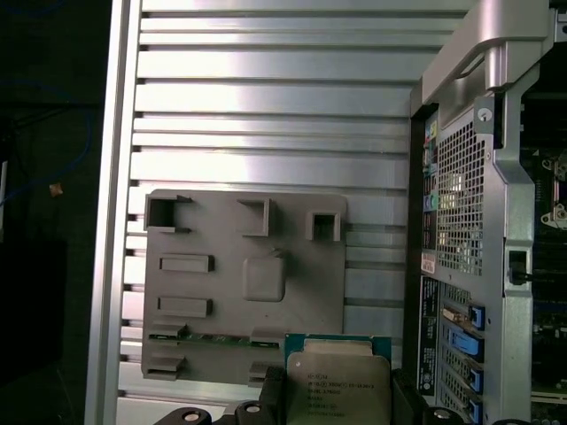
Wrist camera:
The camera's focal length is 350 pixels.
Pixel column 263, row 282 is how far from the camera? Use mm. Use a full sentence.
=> Measured from the camera, pixel column 263, row 282 is 237 millimetres away.
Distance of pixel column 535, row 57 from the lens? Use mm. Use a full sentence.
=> The range from the camera to pixel column 535, row 57 is 209 millimetres.
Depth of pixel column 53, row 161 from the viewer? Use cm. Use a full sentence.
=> Seen from the camera, pixel column 53, row 161 lies at a depth of 125.1 centimetres.
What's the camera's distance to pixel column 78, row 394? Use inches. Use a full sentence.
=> Seen from the camera, pixel column 78, row 394 lies at a depth of 47.0 inches.
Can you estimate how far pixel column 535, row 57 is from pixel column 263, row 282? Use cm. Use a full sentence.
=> The Euclidean distance from pixel column 263, row 282 to pixel column 535, row 57 measures 21.9 centimetres.
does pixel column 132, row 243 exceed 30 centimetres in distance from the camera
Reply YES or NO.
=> YES.
